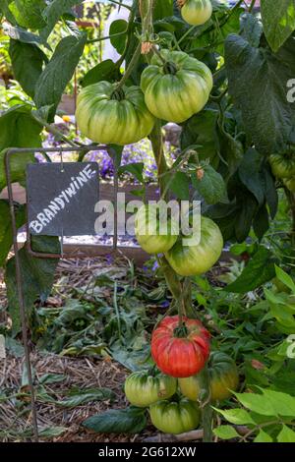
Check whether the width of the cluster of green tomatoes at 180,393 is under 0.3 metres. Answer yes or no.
yes
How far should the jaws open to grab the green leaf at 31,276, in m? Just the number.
0.08
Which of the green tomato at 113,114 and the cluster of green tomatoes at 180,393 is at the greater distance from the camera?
cluster of green tomatoes
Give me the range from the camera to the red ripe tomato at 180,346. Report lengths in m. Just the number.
1.54
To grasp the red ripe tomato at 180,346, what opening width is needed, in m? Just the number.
0.09
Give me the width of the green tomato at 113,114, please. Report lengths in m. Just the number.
0.11
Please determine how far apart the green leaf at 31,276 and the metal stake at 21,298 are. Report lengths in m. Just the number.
0.04
